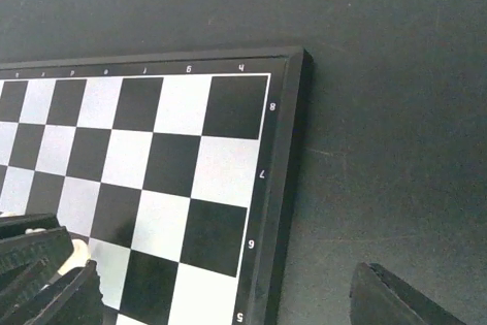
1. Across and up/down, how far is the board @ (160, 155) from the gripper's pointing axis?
Left 34 mm; down 26 mm
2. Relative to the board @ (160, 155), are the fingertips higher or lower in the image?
Lower
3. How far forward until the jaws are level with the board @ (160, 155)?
Approx. 119 mm
